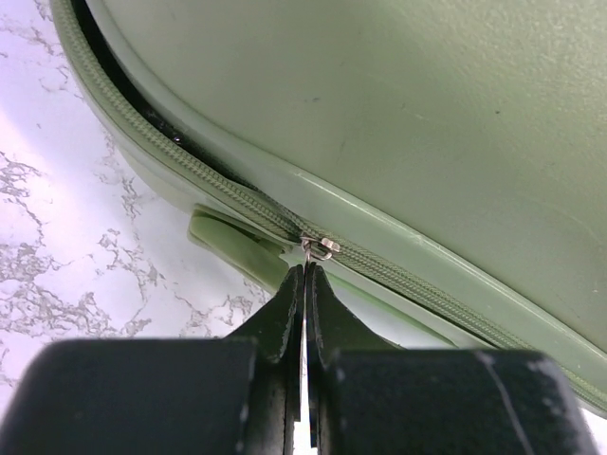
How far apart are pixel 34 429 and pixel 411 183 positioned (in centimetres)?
10.2

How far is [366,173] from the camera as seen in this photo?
11.4 cm

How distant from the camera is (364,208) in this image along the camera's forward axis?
0.12 meters

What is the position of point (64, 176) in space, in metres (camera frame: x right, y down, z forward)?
(-0.141, -0.030, 0.212)

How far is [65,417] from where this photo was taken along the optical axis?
3.0 centimetres

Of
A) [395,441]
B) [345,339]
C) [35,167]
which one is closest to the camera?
[395,441]

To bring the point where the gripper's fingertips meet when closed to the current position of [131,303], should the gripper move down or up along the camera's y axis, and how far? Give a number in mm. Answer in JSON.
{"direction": "down", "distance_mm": 25}

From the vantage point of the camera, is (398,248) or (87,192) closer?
(398,248)

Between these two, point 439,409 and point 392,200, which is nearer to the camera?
point 439,409

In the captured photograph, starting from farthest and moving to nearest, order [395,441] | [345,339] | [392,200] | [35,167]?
[35,167] → [392,200] → [345,339] → [395,441]

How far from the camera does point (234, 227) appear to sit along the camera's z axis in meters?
0.15

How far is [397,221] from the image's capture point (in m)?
0.12

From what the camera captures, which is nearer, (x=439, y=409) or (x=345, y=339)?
(x=439, y=409)

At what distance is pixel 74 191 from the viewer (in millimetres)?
213

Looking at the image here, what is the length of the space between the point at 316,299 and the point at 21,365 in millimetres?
181

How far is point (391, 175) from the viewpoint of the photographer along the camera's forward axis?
112 millimetres

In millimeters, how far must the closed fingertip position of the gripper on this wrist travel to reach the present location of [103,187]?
145

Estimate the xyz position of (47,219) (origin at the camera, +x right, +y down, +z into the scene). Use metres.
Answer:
(-0.146, -0.005, 0.206)

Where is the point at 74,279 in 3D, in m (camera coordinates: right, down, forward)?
(-0.131, 0.028, 0.206)

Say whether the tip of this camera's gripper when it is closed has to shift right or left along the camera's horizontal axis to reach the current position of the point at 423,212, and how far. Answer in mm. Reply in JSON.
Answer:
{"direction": "right", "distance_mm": 37}

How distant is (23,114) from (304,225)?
7.57 inches

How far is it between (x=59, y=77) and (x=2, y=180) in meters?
0.07

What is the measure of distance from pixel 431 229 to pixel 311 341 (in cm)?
5.9

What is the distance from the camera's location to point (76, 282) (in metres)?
0.21

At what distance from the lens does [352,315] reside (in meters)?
0.10

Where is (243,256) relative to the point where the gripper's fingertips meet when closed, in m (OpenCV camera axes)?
(-0.025, -0.007, 0.002)

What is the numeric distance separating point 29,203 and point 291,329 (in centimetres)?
19.6
